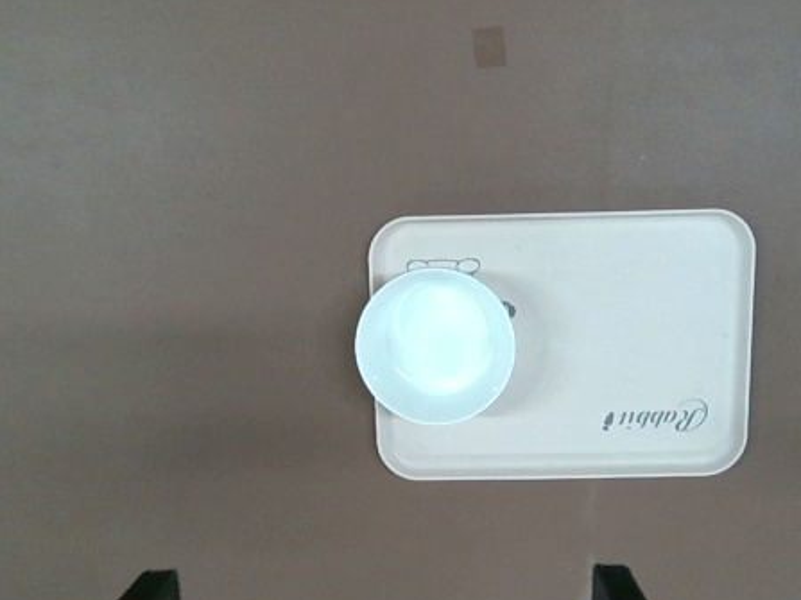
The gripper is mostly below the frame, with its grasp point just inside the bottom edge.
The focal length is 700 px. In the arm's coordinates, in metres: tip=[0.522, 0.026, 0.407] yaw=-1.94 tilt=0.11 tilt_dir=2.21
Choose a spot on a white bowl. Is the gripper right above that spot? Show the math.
White bowl: pixel (434, 332)
Going straight down, the gripper lands at: (448, 308)
Offset right in the image ≈ -0.012 m
Offset up in the image ≈ -0.020 m
Image right, in the arm's axes = (cos(yaw), sin(yaw)) = (cos(-1.94), sin(-1.94)) = (-0.361, -0.933)
Image up, in the arm's axes = (-sin(yaw), cos(yaw)) = (0.933, -0.361)
Move = offset right * image right + offset up * image up = -0.012 * (-0.361, -0.933) + (-0.020) * (0.933, -0.361) = (-0.014, 0.018) m
New position = tip + move = (0.522, 0.026) + (-0.014, 0.018) = (0.508, 0.044) m
Distance to move = sqrt((-0.014)^2 + 0.018^2) = 0.023 m
Lined up (within 0.02 m)? 0.023 >= 0.02, so no
